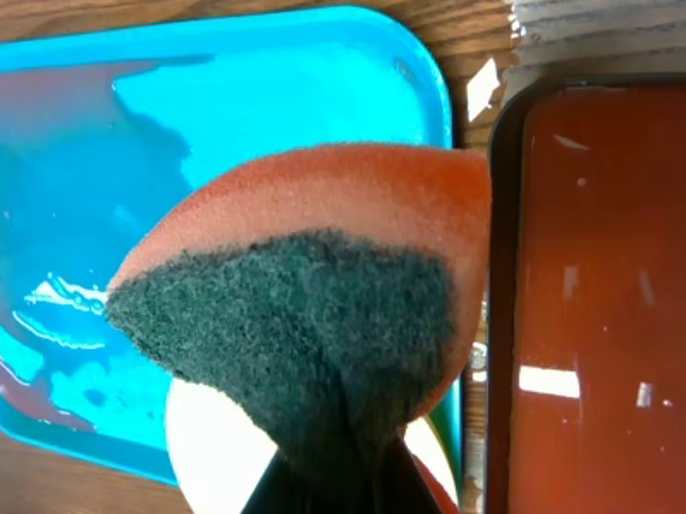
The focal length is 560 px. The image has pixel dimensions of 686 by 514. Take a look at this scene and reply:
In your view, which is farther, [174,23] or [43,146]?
[43,146]

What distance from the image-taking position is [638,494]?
272 millimetres

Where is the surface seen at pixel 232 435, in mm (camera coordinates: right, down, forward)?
(-70, 114, 360)

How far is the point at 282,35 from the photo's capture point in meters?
0.249

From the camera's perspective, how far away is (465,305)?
0.261ft

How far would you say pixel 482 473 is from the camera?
0.299 meters

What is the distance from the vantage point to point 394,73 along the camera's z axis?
242 mm

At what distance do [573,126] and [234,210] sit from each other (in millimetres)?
181

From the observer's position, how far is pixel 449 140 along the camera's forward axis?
236mm

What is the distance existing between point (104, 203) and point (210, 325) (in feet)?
0.969

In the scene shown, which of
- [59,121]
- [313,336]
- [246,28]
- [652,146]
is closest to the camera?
[313,336]

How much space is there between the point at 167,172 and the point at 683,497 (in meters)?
0.307

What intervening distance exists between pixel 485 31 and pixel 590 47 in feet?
0.133

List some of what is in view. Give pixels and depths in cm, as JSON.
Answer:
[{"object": "orange sponge", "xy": [310, 289], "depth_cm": 7.4}]

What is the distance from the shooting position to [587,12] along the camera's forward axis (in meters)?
0.206

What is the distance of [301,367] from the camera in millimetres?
73

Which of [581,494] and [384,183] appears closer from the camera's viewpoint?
[384,183]

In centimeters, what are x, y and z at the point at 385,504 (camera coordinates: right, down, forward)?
(0.5, 2.9, 6.7)
